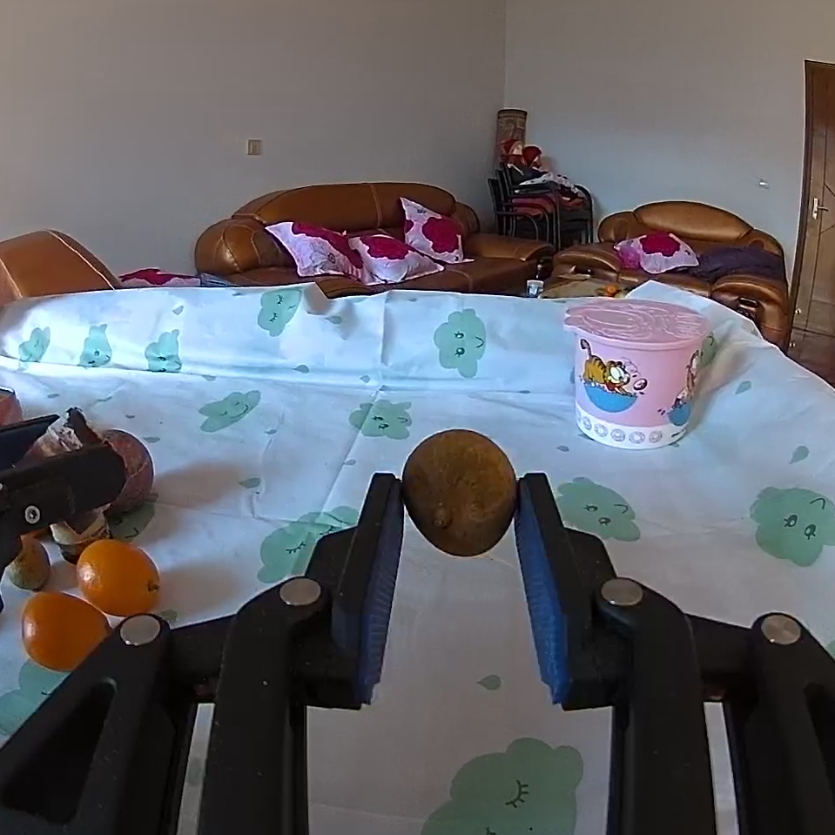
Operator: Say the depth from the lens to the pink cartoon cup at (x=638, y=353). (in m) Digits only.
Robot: 0.325
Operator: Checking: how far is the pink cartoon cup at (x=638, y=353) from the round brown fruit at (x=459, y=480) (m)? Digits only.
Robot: 0.243
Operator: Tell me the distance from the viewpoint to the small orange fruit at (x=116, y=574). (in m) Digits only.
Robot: 0.179
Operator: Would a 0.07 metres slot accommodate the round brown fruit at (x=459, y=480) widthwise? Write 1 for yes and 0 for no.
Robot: 1
